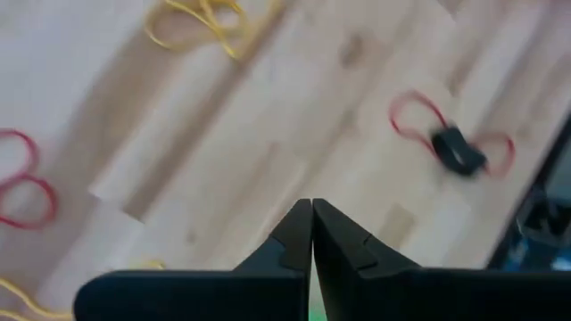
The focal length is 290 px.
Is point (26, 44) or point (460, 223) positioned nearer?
point (26, 44)

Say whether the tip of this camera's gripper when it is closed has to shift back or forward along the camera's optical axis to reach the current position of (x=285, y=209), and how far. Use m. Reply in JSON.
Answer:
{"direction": "forward", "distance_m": 0.144}

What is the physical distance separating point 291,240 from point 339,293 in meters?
0.017

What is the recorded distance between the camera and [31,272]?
0.683 feet

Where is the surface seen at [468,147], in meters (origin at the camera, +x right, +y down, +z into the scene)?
(0.169, -0.014, 0.267)

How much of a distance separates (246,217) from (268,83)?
0.377 feet

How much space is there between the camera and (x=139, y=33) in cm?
22.0

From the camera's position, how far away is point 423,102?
11.17 inches

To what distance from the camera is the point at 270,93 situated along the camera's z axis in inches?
9.72

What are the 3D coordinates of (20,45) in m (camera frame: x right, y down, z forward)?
(-0.188, -0.083, 0.202)

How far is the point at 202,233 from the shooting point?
0.777 ft

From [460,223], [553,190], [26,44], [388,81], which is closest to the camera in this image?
[26,44]

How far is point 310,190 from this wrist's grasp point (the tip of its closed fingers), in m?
0.149

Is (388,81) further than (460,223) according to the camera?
No

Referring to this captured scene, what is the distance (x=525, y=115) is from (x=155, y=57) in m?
0.378

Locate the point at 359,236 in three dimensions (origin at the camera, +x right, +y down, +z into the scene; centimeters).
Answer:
(1.8, 1.9, 7.3)

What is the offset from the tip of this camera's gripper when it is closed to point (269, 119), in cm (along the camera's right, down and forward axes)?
(-2.5, -5.6, 13.8)

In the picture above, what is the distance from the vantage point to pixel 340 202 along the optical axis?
10.45 inches

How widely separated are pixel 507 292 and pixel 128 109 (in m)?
0.244

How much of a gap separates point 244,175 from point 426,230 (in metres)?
0.190

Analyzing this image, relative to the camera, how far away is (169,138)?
22.8 cm

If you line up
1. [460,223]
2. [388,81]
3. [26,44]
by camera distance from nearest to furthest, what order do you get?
[26,44] < [388,81] < [460,223]

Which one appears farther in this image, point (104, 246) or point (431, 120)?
point (431, 120)

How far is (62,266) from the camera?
0.698 ft

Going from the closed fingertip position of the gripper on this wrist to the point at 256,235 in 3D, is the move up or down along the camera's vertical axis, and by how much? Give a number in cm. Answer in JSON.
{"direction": "down", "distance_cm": 4.3}

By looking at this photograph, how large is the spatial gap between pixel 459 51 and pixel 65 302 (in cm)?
41.4

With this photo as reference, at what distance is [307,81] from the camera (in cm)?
25.4
